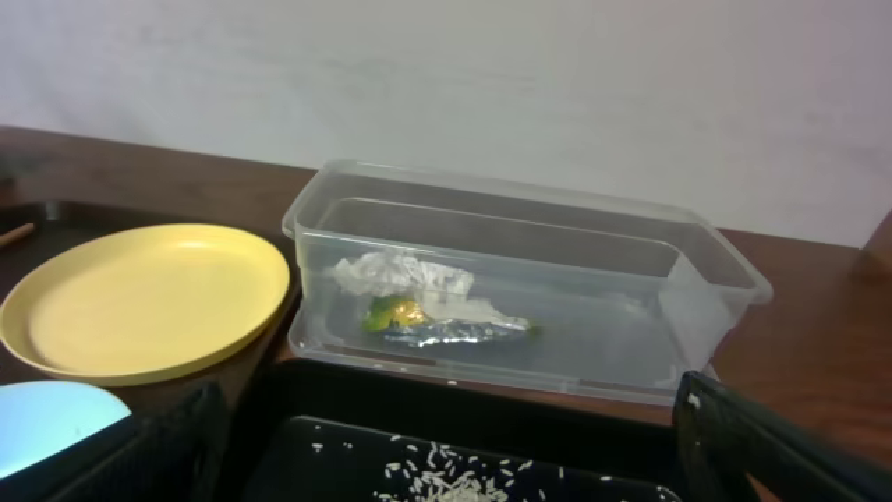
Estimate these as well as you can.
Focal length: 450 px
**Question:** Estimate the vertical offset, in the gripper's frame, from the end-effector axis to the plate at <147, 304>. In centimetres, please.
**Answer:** down 11.1 cm

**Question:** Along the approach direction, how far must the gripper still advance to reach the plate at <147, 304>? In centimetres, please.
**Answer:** 22.2 cm

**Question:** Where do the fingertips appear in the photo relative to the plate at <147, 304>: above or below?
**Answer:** below

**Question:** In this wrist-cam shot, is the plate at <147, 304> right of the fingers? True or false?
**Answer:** false

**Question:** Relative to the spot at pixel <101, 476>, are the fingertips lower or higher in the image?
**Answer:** higher

